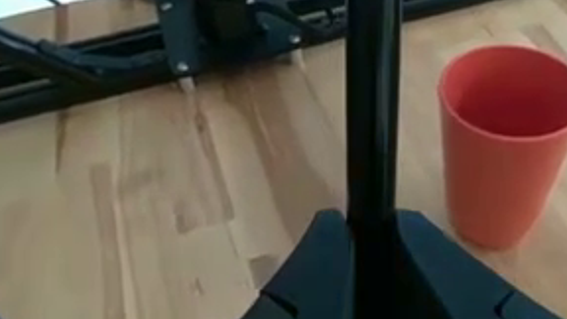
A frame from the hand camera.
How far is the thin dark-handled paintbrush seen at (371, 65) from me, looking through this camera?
94 mm

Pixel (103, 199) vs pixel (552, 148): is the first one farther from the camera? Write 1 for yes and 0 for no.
1

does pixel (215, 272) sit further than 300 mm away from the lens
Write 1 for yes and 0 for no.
1

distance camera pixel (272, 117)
558 mm

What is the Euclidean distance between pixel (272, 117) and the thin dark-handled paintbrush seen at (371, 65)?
465 mm

